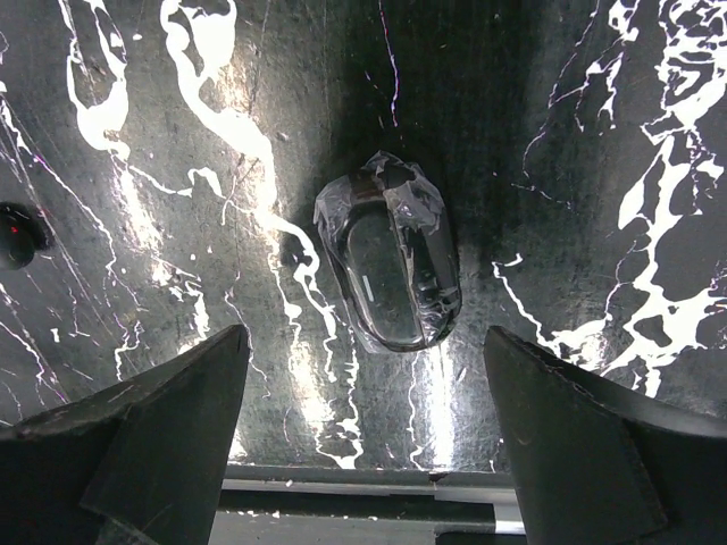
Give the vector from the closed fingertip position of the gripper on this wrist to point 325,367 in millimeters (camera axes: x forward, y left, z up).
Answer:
(44, 17, -20)

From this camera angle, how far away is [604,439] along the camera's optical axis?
71 millimetres

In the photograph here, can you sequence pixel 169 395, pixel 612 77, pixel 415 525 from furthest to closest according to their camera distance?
pixel 415 525, pixel 612 77, pixel 169 395

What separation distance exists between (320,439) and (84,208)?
0.145 m

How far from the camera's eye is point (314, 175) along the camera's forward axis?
0.484 ft

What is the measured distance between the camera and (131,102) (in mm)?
141

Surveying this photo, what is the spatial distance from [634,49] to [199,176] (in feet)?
0.449

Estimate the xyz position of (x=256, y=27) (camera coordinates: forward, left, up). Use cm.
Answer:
(12.6, 3.2, 7.1)

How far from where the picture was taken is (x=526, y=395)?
10.6cm

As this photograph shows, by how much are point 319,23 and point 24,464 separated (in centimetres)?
12.1

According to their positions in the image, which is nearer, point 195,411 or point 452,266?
point 195,411

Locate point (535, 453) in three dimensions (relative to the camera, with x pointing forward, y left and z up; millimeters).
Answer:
(101, -38, -40)

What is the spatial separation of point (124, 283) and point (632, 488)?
18.2 cm

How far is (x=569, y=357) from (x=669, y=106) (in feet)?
0.315

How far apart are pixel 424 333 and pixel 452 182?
5.0 cm

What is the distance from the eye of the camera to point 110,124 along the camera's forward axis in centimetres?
14.5

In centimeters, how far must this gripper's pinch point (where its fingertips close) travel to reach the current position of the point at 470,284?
4.5

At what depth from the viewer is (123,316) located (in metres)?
0.190

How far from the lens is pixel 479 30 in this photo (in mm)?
121

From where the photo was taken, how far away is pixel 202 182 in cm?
15.3

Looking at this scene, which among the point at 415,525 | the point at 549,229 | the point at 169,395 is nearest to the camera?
the point at 169,395

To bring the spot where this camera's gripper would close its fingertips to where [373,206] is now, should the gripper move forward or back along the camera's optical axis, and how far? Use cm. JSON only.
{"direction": "back", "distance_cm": 2.2}

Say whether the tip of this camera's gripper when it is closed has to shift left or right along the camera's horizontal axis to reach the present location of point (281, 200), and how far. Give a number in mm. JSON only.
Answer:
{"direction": "left", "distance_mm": 28}

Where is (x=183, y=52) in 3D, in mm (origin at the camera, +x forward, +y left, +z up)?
(131, 55, 67)

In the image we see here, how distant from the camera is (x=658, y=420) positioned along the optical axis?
2.72 inches

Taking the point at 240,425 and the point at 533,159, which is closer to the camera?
the point at 533,159

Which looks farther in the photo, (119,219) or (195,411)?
(119,219)
